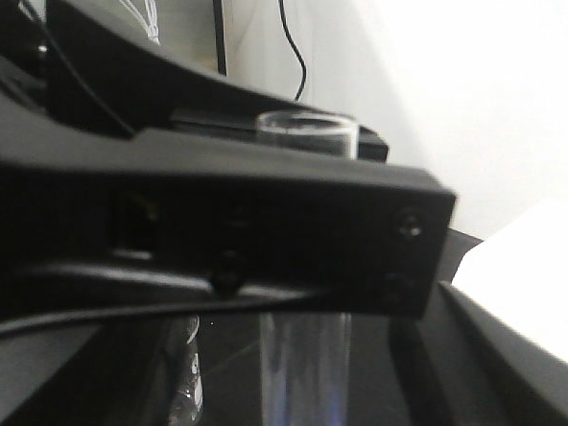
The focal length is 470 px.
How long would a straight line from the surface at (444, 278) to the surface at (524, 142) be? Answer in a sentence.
The Euclidean distance from the surface at (444, 278) to the surface at (524, 142) measures 20.7 cm.
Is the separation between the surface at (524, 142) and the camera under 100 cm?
Yes
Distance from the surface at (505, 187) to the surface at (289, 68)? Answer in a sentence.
Going straight from the surface at (289, 68) to the surface at (505, 187) covers 45.7 cm.
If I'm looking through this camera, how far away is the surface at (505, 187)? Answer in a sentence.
The surface at (505, 187) sits 65.8 cm from the camera.
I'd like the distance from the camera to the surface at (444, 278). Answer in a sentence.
The surface at (444, 278) appears at a camera distance of 61.9 cm.
